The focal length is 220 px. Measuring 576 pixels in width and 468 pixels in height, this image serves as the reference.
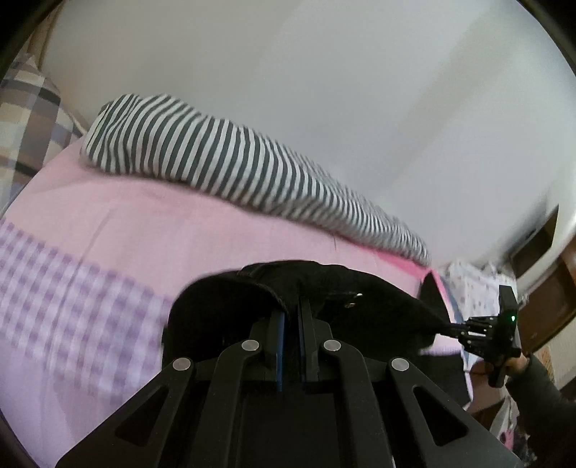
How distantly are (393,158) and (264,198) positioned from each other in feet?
1.331

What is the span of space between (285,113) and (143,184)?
0.330 meters

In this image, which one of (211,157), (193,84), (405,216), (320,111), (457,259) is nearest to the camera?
(211,157)

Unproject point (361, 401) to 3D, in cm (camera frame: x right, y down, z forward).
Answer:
(2.0, 4.2, 4.6)

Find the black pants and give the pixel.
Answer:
[324,284]

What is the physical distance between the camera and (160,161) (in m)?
0.269

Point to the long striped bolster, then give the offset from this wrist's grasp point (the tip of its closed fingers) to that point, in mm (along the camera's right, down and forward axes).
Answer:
(234, 169), offset (-82, -147, 185)

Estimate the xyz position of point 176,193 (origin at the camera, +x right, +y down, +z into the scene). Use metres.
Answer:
(-0.171, -0.077, 0.303)

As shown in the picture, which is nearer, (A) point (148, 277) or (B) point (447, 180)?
(A) point (148, 277)

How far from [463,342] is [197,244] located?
459 mm

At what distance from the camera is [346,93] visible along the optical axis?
40.1 centimetres

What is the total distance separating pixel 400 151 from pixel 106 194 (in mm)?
660

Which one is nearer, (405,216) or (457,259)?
(405,216)

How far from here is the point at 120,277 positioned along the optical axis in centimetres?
19.5

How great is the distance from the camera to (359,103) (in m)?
0.419

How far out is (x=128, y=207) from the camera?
24.5cm

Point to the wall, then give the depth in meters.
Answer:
[324,90], 0.396 meters

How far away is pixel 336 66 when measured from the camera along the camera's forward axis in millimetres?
353

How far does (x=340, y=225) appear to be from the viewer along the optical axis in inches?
17.76

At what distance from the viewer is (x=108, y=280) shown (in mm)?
184
